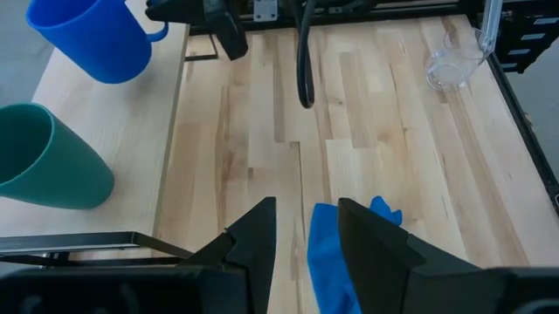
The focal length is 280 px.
* **the green cup L/R of the jaws:** left
* **the blue cloth at column 336, row 296 L/R of the jaws:** right
* **the blue mug L/R of the jaws:** left
* **the blue mug depth along approach from the gripper tips (meters):** 0.188
* **the blue cloth at column 336, row 296 forward distance from tips along the approach axis (meters):** 0.188
* **jaw tips to the green cup forward along the gripper's pointing direction (meters):** 0.110
